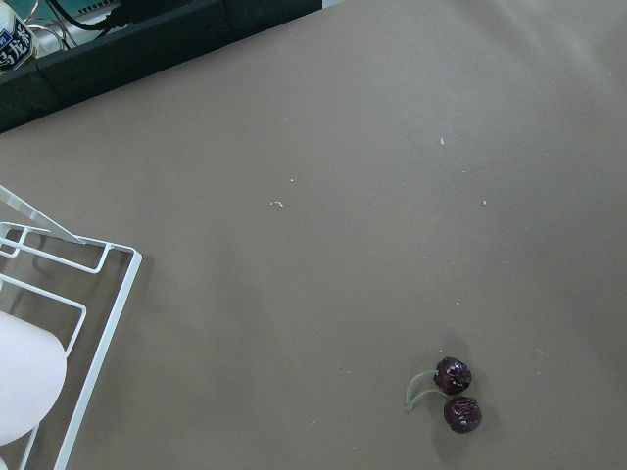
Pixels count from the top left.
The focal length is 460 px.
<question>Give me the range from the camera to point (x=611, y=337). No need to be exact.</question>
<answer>approx. 14 inches</answer>
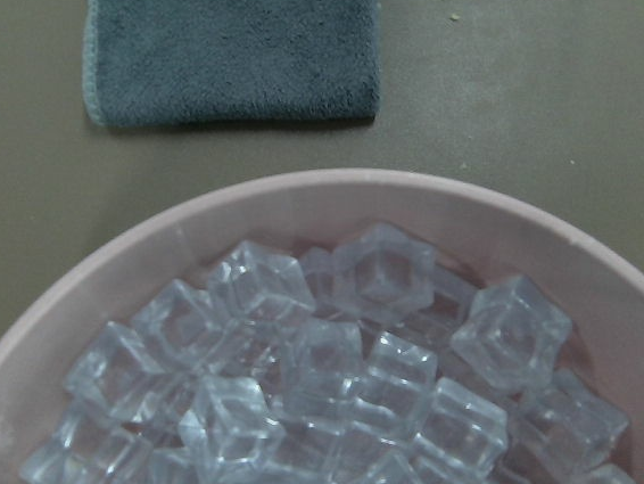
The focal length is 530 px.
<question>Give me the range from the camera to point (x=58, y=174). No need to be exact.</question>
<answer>approx. 9 inches</answer>
